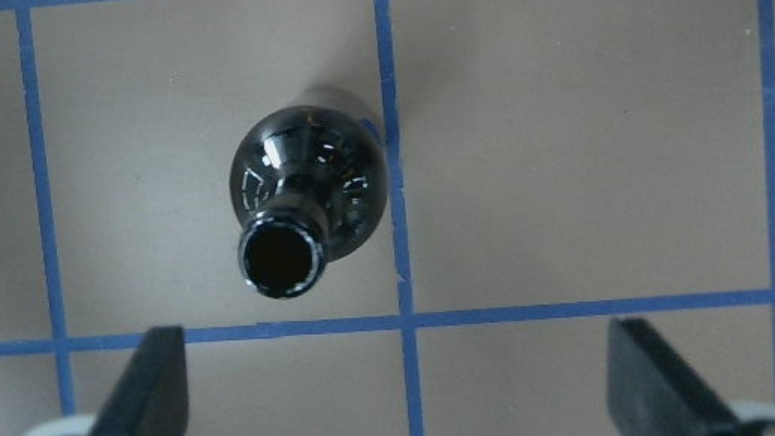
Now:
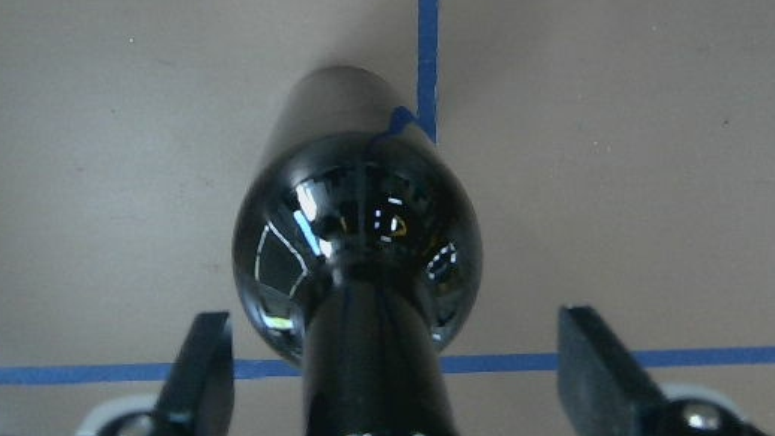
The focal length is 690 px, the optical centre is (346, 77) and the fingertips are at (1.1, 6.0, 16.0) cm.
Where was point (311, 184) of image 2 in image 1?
[273, 138]
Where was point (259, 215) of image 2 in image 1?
[242, 166]
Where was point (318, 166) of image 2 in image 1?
[279, 127]
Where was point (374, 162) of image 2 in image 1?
[318, 123]
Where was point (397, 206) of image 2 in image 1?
[330, 150]
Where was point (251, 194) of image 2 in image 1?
[237, 155]
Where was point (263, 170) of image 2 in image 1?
[244, 138]
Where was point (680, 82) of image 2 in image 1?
[584, 82]
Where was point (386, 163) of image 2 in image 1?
[326, 125]
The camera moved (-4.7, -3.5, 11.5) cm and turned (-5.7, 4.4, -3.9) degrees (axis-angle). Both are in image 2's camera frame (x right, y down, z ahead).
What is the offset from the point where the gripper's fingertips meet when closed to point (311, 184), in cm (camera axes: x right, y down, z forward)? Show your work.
Match in image 1: (273, 138)
Lens distortion: small
Without the rotation = (273, 138) rotated by (5.7, -4.4, 3.9) degrees = (218, 63)
Disparity in y = 63 - 184 = -121 px
Pixels from centre = 63 - 77 = -14 px
Depth = (focal length * move down - pixels from centre * move ahead) / disparity = (690 * (-3.5) - (-14) * 11.5) / (-121) = (-2415 - (-161)) / (-121) = -2254 / (-121) = 18.6 cm
Right of the camera = (x - centre x) * depth / focal length = (311 - 346) * 18.6 / 690 = -0.9 cm
Down from the camera = (y - centre y) * depth / focal length = (184 - 77) * 18.6 / 690 = 2.9 cm
Offset = (right, down, depth) - fingertips = (-0.9, 2.9, 18.6) - (1.1, 6.0, 16.0) = (-2.0, -3.1, 2.6) cm
Between the fingers? no
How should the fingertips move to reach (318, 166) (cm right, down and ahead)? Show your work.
Match in image 1: (279, 127)
Lens distortion: small
Without the rotation = (279, 127) rotated by (5.7, -4.4, 3.9) degrees = (224, 52)
Disparity in y = 52 - 166 = -114 px
Pixels from centre = 52 - 77 = -25 px
Depth = (focal length * move down - pixels from centre * move ahead) / disparity = (690 * (-3.5) - (-25) * 11.5) / (-114) = (-2415 - (-287.5)) / (-114) = -2127.5 / (-114) = 18.7 cm
Right of the camera = (x - centre x) * depth / focal length = (318 - 346) * 18.7 / 690 = -0.8 cm
Down from the camera = (y - centre y) * depth / focal length = (166 - 77) * 18.7 / 690 = 2.4 cm
Offset = (right, down, depth) - fingertips = (-0.8, 2.4, 18.7) - (1.1, 6.0, 16.0) = (-1.9, -3.6, 2.7) cm
Between the fingers? no
